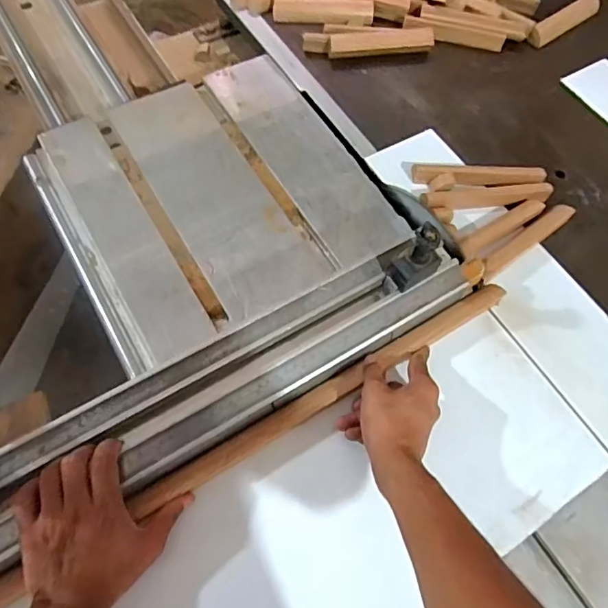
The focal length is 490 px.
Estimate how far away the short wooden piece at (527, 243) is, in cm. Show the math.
Edge pixels: (483, 275), (572, 207)
Real span ~ 14.1 cm
Apparent span = sqrt((572 - 483)**2 + (275 - 207)**2) = 112 px
Distance = focal length * real span / apparent span = 490 * 14.1 / 112 = 61.7 cm
